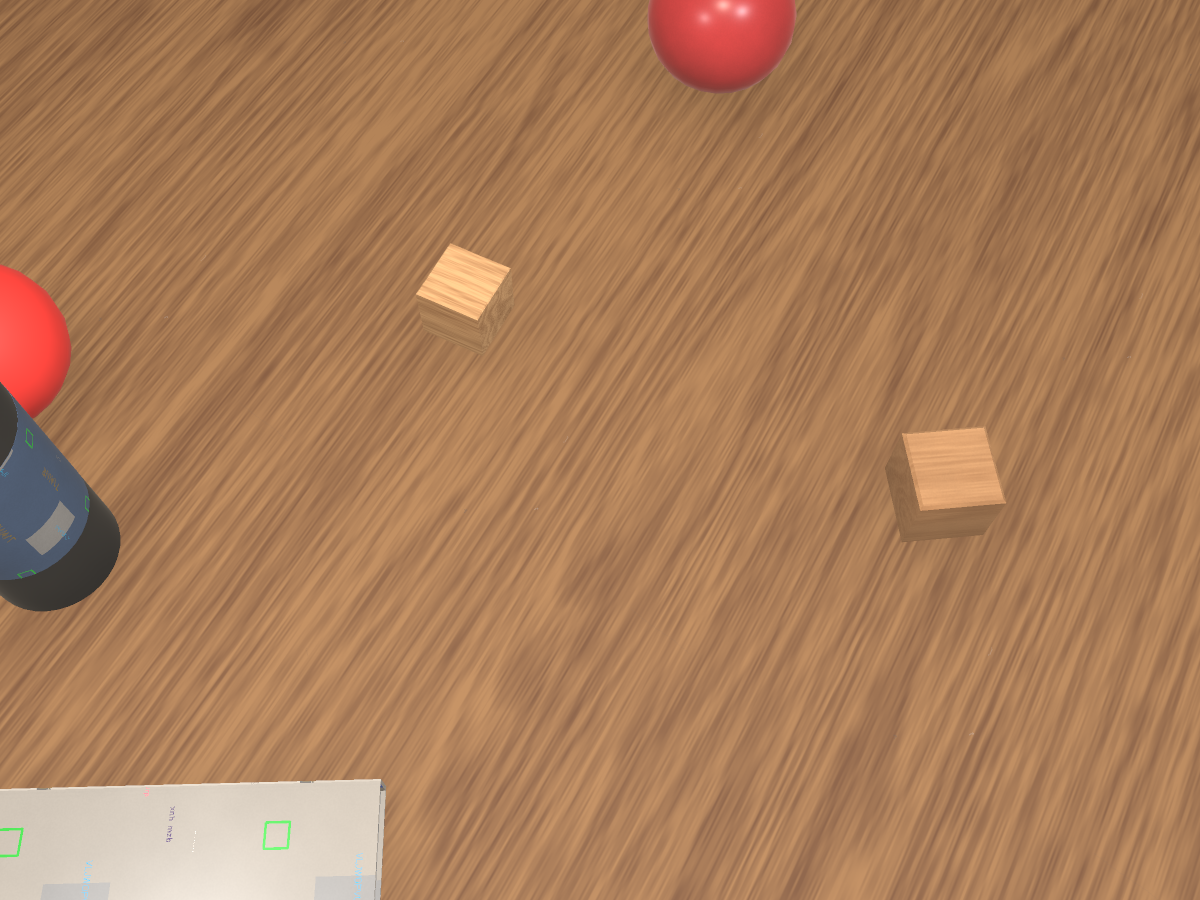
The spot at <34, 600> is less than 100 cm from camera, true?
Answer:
yes
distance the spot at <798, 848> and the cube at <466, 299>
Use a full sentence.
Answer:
A straight line from the spot at <798, 848> to the cube at <466, 299> would be 29.3 cm long.
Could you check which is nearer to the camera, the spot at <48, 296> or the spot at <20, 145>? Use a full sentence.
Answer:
Looking at the spot at <48, 296> and the spot at <20, 145>, what sits nearer the lens is the spot at <48, 296>.
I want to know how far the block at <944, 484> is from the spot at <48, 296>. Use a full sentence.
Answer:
The straight-line distance between the block at <944, 484> and the spot at <48, 296> is 42.5 cm.
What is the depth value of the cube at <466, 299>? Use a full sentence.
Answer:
The cube at <466, 299> lies at roughly 59.2 cm from the camera.
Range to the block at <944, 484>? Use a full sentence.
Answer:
The distance from the camera to the block at <944, 484> is 54.4 cm.
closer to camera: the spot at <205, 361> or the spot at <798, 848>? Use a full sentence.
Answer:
Of the spot at <205, 361> and the spot at <798, 848>, the camera is closer to the spot at <798, 848>.
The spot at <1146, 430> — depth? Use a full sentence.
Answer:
Seen from the camera, the spot at <1146, 430> lies at a depth of 60.1 cm.
